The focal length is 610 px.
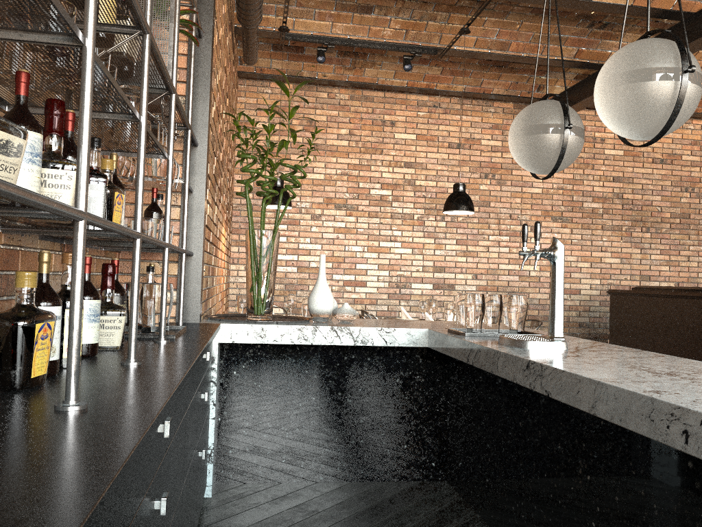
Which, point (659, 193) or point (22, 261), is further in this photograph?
point (659, 193)

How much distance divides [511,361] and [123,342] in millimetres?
1416

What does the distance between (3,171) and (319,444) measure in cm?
274

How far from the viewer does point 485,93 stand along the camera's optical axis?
7459 mm

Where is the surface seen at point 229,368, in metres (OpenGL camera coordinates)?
(-0.67, -0.58, -3.37)

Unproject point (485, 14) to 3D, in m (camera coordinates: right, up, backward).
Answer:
(1.25, 2.33, -5.68)

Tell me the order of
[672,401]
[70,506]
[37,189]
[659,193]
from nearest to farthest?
[70,506], [37,189], [672,401], [659,193]

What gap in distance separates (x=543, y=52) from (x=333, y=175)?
2756mm

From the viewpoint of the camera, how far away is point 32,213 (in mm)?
1113

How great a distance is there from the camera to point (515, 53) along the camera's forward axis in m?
6.17

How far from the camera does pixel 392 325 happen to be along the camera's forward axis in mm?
3492

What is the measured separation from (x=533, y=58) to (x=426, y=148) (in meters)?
1.85

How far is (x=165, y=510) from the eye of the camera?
1333 mm

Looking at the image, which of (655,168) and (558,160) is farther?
(655,168)

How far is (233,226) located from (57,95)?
5.82 metres

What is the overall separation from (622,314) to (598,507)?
488 cm

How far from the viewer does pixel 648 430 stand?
1476 mm

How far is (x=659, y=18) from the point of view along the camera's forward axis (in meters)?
5.67

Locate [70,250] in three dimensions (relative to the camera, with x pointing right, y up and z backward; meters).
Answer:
(-1.05, 0.05, -2.28)

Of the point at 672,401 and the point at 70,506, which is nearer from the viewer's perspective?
the point at 70,506

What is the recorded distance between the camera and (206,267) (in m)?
3.58

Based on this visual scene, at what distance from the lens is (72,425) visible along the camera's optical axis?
100 cm

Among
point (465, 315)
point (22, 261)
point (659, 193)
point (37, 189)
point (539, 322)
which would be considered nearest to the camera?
point (37, 189)
